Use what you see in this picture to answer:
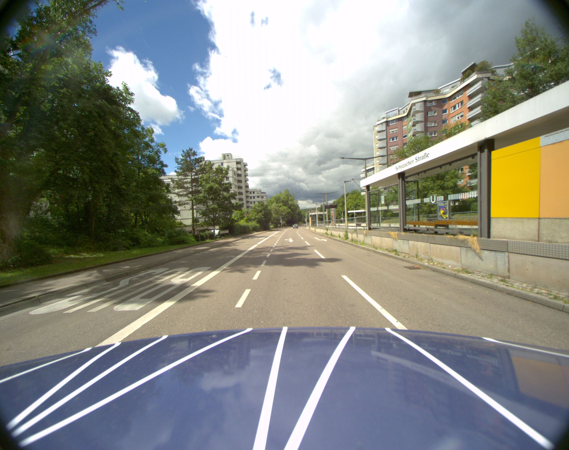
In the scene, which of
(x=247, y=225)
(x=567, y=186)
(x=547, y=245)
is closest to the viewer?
(x=567, y=186)

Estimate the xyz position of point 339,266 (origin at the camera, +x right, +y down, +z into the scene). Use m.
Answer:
(2.06, 1.50, 7.67)

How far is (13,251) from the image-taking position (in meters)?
7.67

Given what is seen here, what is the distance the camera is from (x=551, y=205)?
366 centimetres

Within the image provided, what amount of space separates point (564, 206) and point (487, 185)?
4.83 ft

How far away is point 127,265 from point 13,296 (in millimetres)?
3721

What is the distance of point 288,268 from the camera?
25.2 ft

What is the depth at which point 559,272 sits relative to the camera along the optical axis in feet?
11.7

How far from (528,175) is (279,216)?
69060mm

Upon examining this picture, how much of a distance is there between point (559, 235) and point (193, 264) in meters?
10.7

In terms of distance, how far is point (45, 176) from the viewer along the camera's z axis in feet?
26.4

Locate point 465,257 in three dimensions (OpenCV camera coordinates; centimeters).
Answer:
(492, 83, 546)

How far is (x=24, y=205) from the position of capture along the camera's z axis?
28.1 ft

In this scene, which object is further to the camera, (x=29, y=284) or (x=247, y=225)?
(x=247, y=225)

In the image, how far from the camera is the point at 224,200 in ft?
84.4

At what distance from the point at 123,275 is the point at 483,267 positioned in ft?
35.0

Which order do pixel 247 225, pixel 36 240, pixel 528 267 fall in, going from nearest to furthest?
pixel 528 267 < pixel 36 240 < pixel 247 225

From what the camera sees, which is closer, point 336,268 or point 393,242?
point 336,268

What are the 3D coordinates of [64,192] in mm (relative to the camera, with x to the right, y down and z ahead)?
(-9722, -1521, 8782)

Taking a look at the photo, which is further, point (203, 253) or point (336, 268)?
point (203, 253)

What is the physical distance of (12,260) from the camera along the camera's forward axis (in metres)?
7.53

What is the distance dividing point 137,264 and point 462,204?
1220cm

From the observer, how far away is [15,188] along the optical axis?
7409 millimetres
